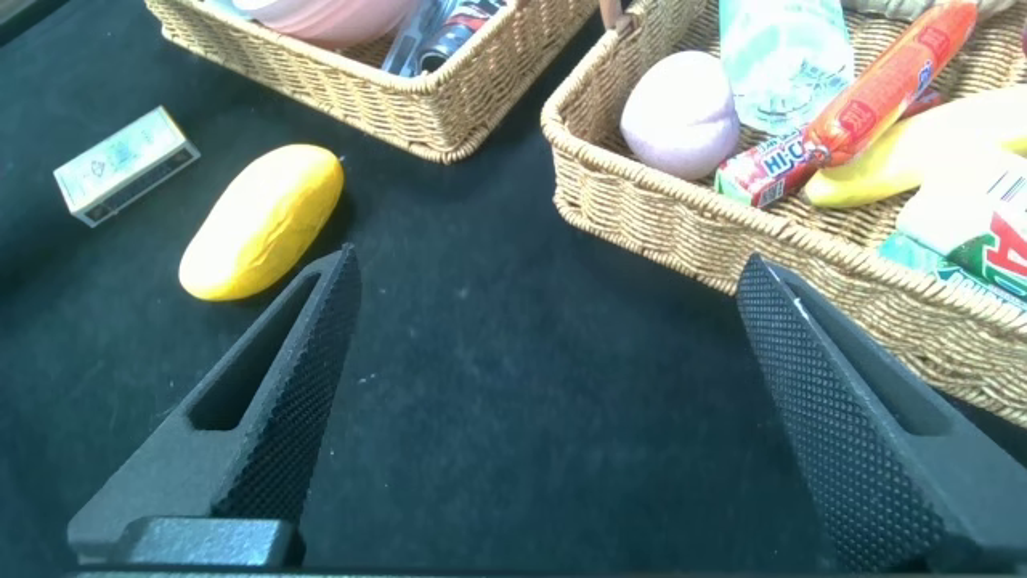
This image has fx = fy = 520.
Can you tell how far the cream-and-gold card box is from the camera?
~39.3cm
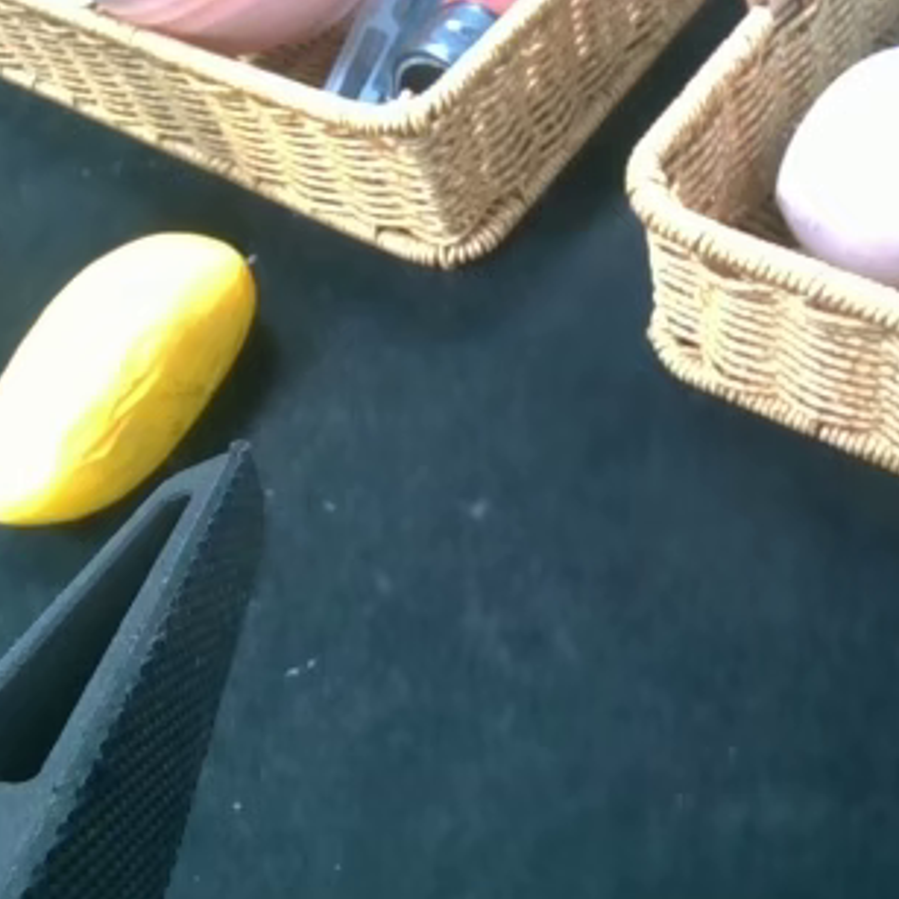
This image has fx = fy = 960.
Can you tell how far the oblong yellow fruit is from the camera?
~30.2cm
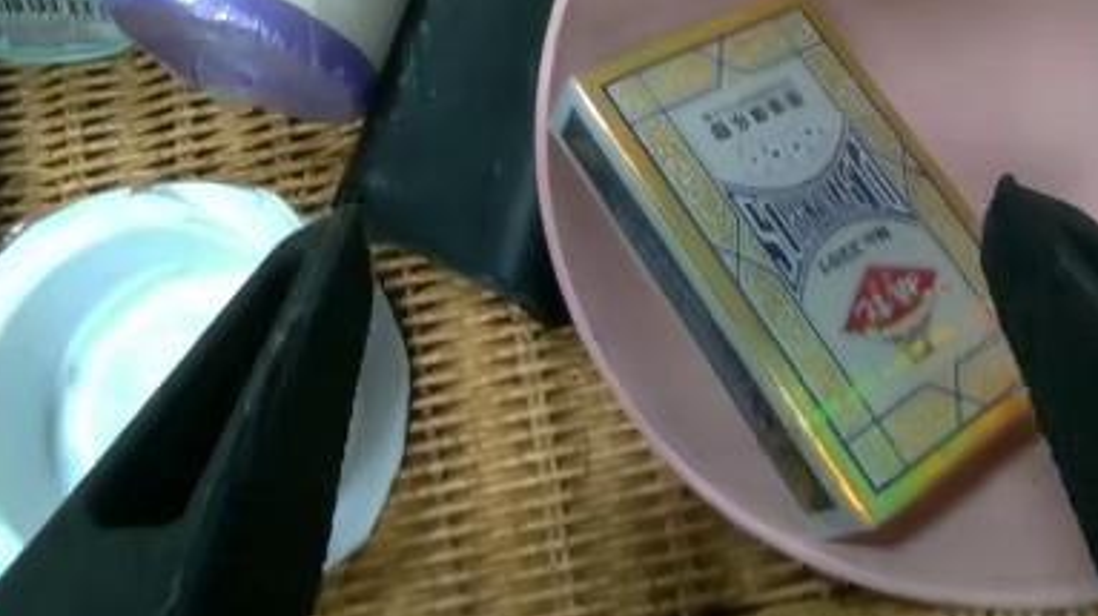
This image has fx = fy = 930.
Can you tell how far the cream-and-gold card box is from the camera?
~17.0cm
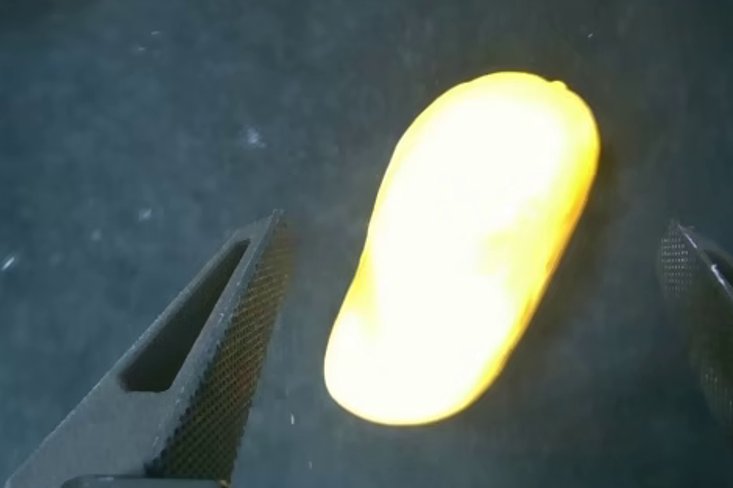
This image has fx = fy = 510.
Can you tell how far the yellow fruit is from the camera?
~13.4cm
